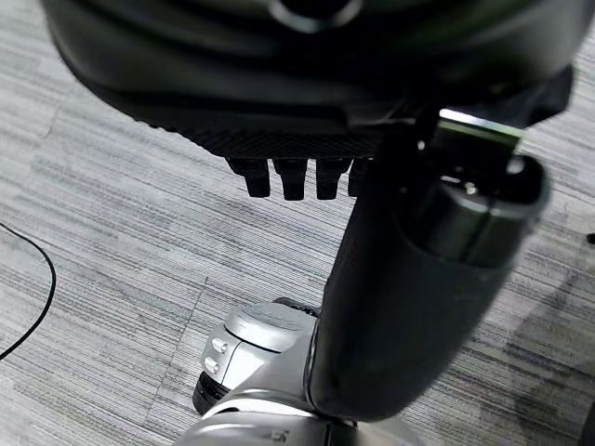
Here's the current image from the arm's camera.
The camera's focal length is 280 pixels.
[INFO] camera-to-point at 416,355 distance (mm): 57
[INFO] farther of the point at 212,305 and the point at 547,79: point at 212,305
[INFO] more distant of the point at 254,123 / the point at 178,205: point at 178,205
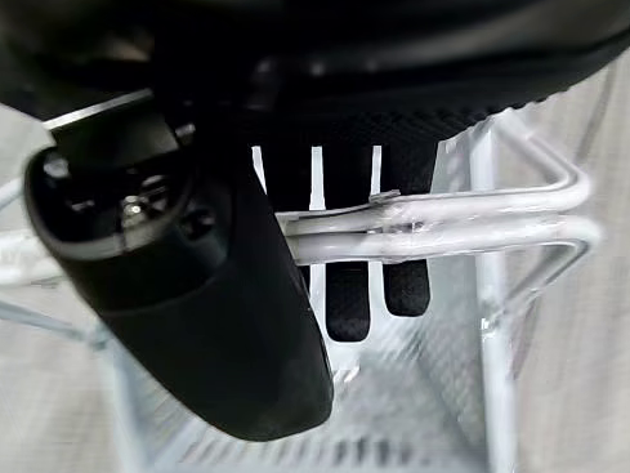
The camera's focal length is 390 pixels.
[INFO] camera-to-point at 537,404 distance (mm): 628
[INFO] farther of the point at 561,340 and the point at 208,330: point at 561,340
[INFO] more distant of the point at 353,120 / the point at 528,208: point at 528,208
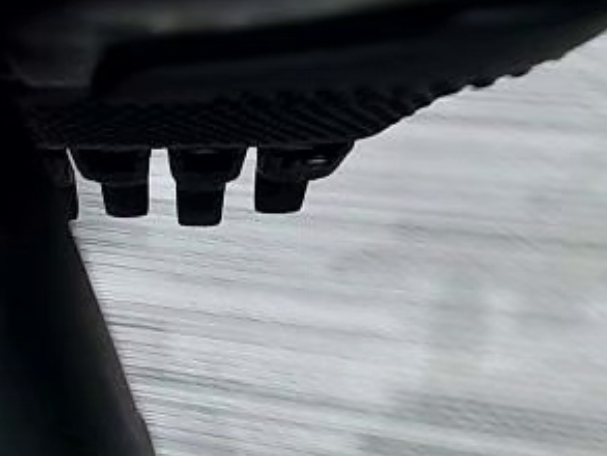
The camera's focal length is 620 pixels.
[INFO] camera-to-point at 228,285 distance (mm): 635
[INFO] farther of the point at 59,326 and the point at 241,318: point at 241,318
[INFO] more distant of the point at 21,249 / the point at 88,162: point at 88,162
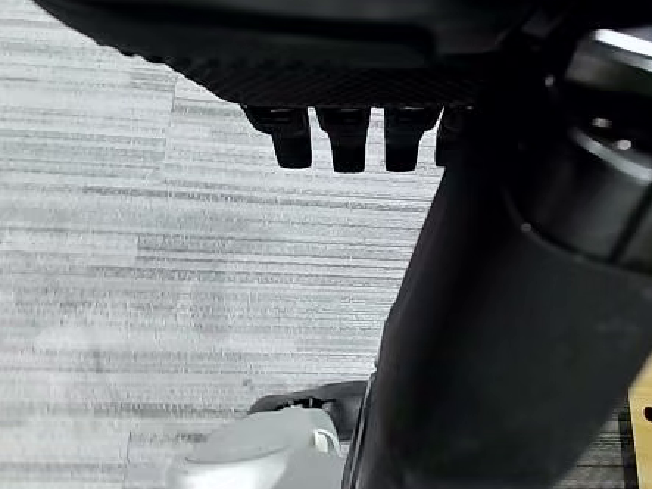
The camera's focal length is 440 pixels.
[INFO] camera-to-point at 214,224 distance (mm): 673
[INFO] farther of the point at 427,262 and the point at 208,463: point at 208,463
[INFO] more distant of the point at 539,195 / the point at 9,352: point at 9,352
